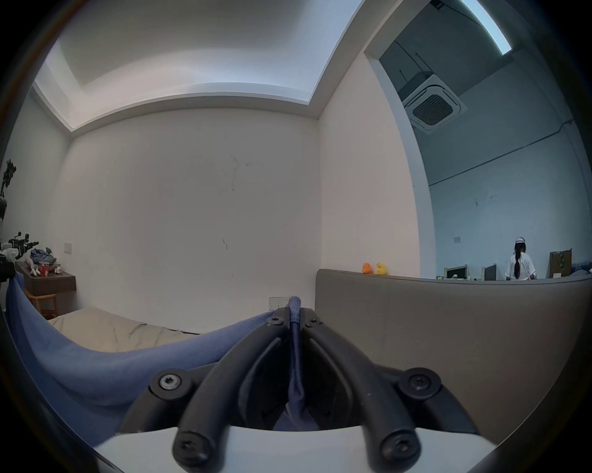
How far is the spot at pixel [276, 306] from me, looking through this camera in inches?
About 45 inches from the camera.

If I'm looking through this camera, how far away is the spot at pixel [334, 323] in inches?
Somewhere near 33 inches.

What's the depth of the spot at pixel [426, 284] in this frame in inches?
Somewhere near 15 inches.

In terms of distance from the camera, does the spot at pixel [277, 196] exceed the spot at pixel [379, 273]? Return a boolean.
true

distance camera the spot at pixel [281, 107]
Use inches.
51 inches.

How far away from the viewer does the spot at pixel [247, 239] sit in inches?
Maybe 46 inches.

